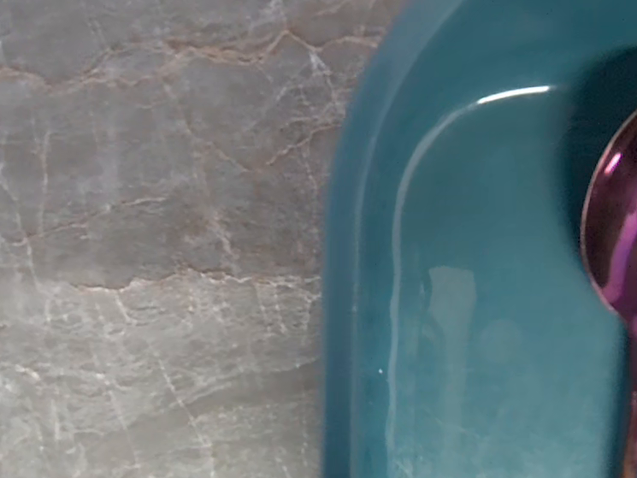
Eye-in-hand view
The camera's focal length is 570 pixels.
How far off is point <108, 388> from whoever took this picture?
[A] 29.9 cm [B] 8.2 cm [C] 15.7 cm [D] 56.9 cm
C
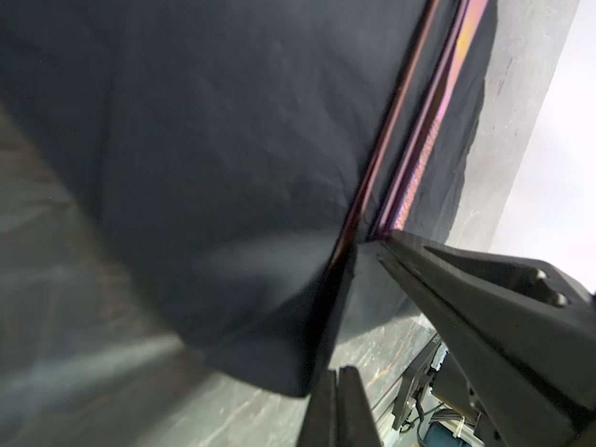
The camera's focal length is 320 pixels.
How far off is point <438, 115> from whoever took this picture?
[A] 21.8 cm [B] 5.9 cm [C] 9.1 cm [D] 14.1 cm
D
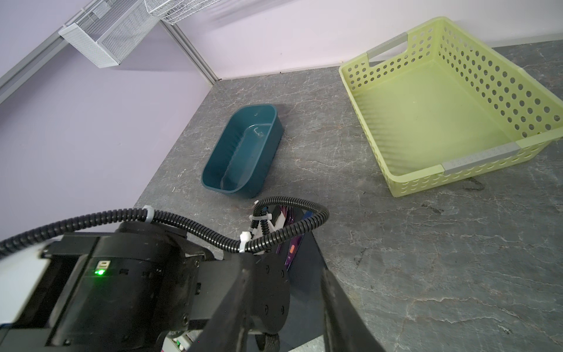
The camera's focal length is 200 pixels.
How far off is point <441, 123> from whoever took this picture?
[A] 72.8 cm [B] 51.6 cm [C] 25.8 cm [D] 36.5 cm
D
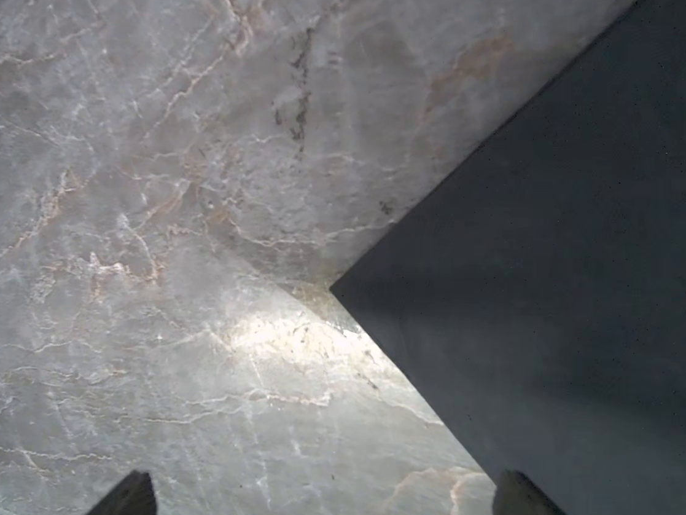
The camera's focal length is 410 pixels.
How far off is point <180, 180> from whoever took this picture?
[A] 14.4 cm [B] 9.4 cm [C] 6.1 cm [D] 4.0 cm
A
